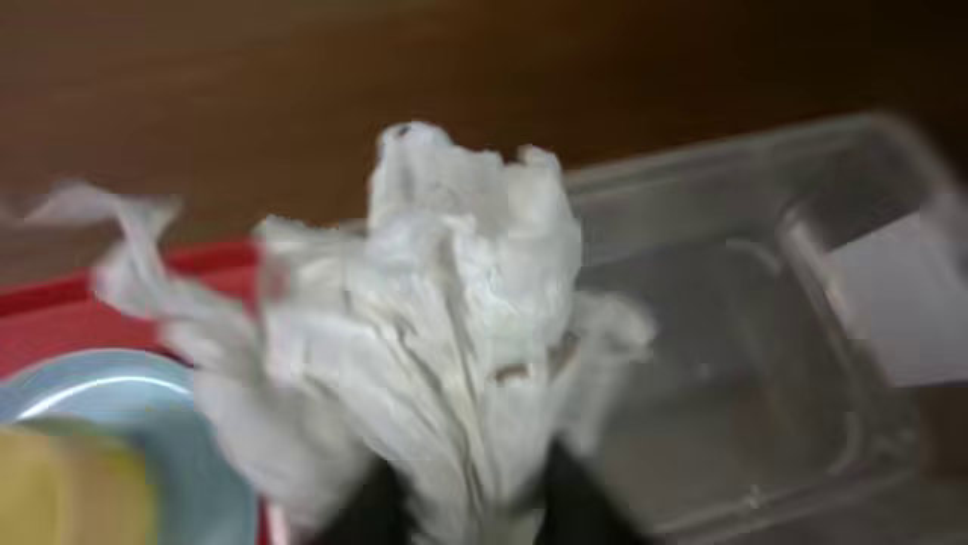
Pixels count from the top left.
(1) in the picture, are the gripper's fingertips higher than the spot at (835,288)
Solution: No.
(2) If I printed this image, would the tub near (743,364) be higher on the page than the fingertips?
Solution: Yes.
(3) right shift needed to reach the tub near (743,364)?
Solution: Yes
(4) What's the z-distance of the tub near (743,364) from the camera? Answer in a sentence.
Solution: From the lens, the tub near (743,364) is about 11.7 inches away.
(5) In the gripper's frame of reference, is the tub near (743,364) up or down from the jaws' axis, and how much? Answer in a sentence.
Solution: The up/down offset of the tub near (743,364) from the tool axis, in the gripper's frame, is 4.1 inches down.
